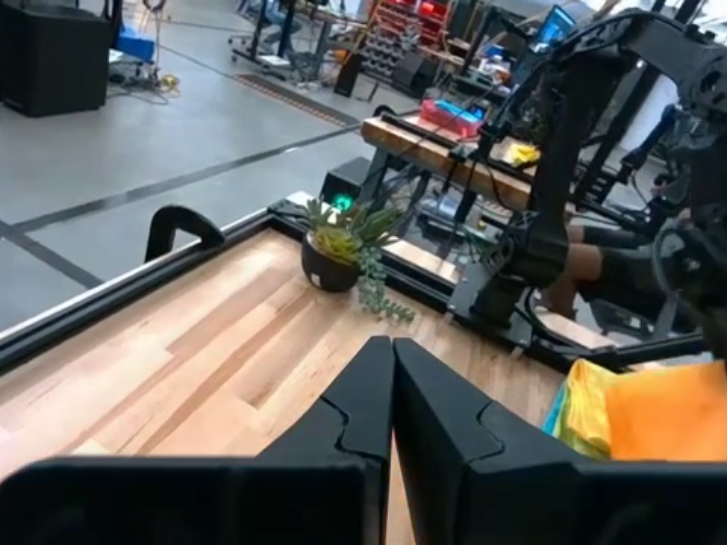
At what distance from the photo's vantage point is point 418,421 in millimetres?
78

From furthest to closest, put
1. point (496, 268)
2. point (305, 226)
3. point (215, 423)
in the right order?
point (305, 226)
point (496, 268)
point (215, 423)

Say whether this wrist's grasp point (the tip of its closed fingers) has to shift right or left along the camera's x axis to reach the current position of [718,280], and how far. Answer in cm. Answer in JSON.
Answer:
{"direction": "right", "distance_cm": 29.0}

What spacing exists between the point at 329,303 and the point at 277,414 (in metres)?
0.210

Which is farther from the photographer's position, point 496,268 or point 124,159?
point 124,159

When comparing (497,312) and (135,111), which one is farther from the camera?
(135,111)

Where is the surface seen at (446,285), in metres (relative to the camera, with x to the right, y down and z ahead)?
(0.127, 0.020, 0.762)

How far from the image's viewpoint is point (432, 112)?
2040 millimetres

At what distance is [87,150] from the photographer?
2731 mm

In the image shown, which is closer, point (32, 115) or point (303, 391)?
point (303, 391)

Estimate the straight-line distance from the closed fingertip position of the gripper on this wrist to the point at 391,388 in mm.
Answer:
31

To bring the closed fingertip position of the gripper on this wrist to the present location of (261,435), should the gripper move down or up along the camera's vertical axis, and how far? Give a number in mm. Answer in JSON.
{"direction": "down", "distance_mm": 123}

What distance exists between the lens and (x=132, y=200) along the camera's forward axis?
7.978 ft

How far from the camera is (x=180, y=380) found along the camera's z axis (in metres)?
0.449

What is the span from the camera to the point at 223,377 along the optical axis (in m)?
0.470

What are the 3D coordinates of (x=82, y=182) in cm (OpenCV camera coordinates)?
(-141.4, -45.3, 242.9)

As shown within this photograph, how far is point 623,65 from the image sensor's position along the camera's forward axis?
0.565 metres

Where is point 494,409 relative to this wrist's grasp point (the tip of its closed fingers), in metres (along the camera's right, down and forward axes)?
(0.011, 0.000, -0.038)

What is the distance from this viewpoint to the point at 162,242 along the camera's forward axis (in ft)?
2.101

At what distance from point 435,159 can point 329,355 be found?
4.091ft

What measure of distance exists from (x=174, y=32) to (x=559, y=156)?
582.5cm

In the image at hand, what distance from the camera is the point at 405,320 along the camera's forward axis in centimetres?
66.9

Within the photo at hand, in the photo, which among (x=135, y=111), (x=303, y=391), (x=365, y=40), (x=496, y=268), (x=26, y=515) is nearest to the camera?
(x=26, y=515)

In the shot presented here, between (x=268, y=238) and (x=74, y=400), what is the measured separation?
387mm

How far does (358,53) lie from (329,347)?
492.8cm

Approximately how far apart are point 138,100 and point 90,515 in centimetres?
422.5

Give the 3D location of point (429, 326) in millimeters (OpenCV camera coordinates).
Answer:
(90, 74, 674)
